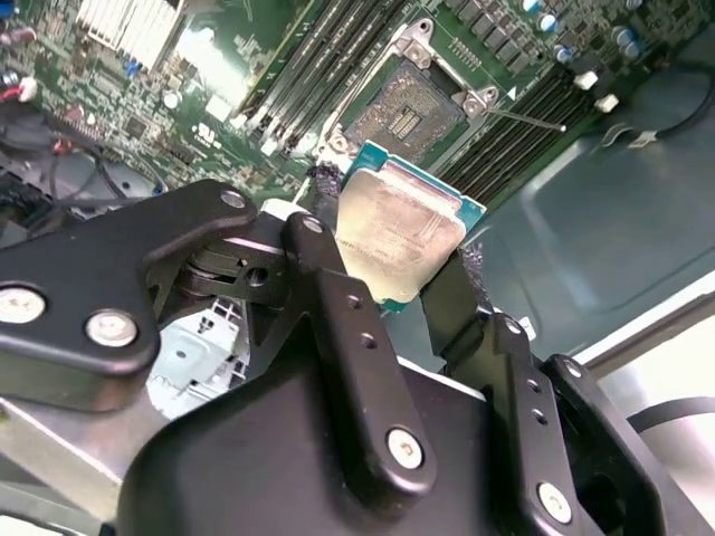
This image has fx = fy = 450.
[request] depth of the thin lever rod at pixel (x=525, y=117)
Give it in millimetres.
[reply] It's roughly 272 millimetres from the lens.
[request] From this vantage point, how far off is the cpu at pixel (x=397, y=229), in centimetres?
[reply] Looks like 14.3 centimetres.
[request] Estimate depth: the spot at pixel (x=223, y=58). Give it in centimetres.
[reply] Roughly 26.0 centimetres from the viewpoint.
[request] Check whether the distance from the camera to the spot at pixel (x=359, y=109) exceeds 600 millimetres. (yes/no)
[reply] No.
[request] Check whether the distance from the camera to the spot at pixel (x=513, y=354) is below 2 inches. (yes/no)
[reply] No.
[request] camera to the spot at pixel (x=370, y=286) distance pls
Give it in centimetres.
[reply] About 15.6 centimetres from the camera.
